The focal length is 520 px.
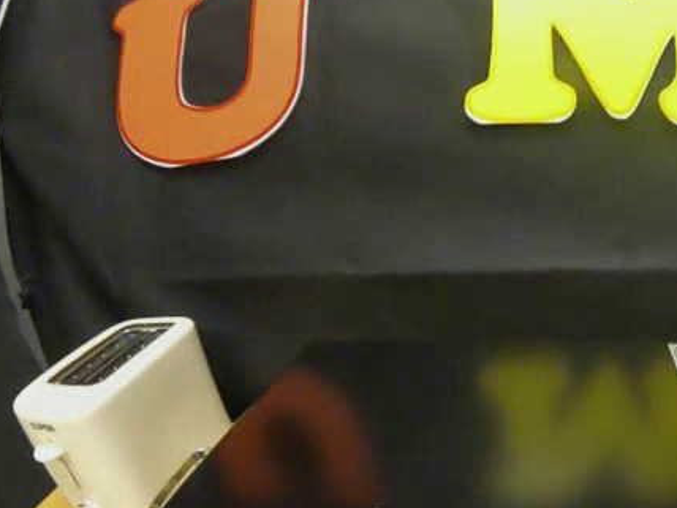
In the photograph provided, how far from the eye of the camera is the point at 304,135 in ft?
1.722

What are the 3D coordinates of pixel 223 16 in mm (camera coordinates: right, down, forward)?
(-166, -325, 549)

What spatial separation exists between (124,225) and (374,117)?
357 millimetres

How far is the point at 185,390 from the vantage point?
0.461 meters

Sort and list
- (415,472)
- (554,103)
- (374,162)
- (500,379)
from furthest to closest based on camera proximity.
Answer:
1. (374,162)
2. (554,103)
3. (500,379)
4. (415,472)

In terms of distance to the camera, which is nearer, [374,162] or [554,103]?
[554,103]

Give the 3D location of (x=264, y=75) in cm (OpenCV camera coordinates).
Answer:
(-9.6, -22.3, 53.4)

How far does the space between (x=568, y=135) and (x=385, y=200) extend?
0.626 feet

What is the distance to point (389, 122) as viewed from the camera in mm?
492

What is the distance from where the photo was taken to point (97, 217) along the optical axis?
0.644m

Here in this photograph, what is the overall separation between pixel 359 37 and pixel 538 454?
48.1 centimetres

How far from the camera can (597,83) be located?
16.27 inches

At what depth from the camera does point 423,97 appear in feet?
1.565

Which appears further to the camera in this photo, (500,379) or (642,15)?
(642,15)

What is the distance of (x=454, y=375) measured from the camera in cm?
24.8

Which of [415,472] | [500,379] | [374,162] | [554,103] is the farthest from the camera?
[374,162]

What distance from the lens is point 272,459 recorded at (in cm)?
20.3

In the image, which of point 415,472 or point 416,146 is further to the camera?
point 416,146

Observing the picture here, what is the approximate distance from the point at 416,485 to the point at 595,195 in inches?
14.65

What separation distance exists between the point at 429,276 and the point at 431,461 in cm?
32.9

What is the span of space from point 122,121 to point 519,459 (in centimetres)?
63.7

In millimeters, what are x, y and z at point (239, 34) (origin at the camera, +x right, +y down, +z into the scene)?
(-138, -291, 543)

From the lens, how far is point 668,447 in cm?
15.3
